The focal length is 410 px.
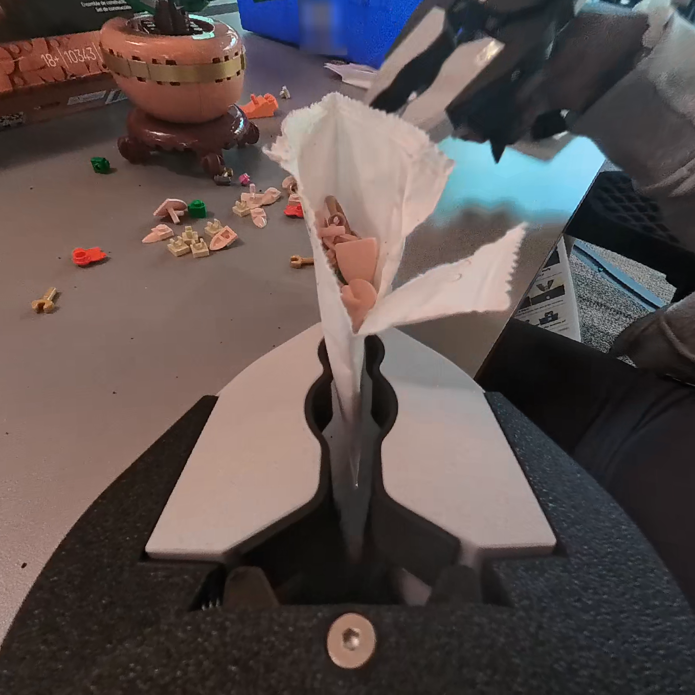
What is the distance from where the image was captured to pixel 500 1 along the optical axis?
0.217 m

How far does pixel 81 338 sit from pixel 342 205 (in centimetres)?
12.9

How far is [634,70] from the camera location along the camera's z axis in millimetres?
245

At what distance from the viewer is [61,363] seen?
167mm

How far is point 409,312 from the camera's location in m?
0.092

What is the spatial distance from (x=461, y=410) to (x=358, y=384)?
0.030m

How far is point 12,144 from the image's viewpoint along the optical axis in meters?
0.287

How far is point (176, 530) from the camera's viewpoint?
0.066 m

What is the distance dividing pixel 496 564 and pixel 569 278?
2.673 ft

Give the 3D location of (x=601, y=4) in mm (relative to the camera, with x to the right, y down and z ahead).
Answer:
(147, -197, 239)

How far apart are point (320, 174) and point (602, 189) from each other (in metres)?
0.410

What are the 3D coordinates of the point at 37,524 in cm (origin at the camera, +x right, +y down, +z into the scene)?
(-9.4, 5.4, 12.5)

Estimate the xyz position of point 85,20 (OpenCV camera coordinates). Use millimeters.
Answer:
(-176, -220, 285)

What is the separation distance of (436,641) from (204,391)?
13.3cm

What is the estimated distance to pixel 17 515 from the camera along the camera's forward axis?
0.126 m

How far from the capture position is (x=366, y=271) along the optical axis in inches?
4.79

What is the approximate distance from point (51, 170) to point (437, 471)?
31.4 centimetres

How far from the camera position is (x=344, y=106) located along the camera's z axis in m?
0.121
